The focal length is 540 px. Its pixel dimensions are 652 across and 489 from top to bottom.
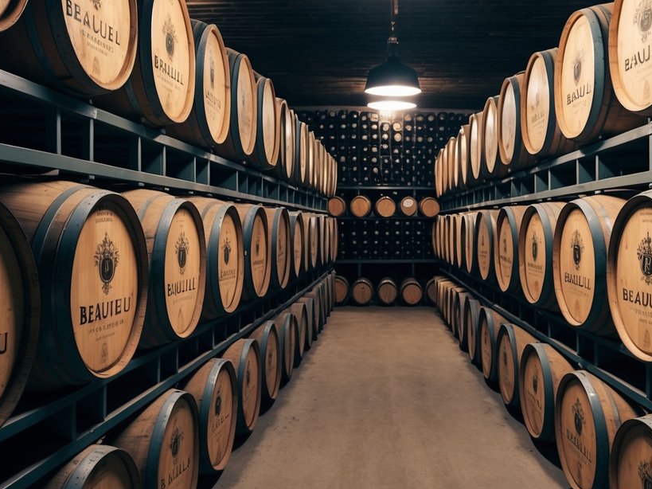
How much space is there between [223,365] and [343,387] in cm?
223

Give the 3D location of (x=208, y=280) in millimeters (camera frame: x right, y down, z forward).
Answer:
(-629, 195, 3035)

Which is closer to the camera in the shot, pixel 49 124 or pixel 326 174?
pixel 49 124

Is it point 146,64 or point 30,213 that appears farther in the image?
point 146,64

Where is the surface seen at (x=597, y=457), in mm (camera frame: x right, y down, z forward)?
(1314, 1030, 2556)

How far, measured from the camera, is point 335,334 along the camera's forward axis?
26.2 ft

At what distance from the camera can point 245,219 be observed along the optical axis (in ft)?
12.4

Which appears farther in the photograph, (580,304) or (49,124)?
(580,304)

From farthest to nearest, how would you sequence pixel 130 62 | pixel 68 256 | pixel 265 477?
1. pixel 265 477
2. pixel 130 62
3. pixel 68 256

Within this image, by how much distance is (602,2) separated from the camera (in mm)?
6506

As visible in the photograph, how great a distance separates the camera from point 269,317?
506cm

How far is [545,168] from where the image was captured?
376 centimetres

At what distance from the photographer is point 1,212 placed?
1.48 m

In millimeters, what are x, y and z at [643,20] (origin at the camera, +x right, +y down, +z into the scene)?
(1369, -965, 2207)

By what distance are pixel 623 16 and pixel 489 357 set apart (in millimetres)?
3510

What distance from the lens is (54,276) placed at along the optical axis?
1.73m

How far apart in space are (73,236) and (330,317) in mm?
7866

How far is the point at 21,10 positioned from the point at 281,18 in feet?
20.1

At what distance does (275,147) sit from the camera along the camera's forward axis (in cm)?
497

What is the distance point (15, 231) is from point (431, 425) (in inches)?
137

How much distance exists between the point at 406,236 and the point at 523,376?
24.3 feet

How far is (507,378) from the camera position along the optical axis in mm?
4403

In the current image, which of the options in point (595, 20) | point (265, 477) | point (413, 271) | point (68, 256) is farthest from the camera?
point (413, 271)
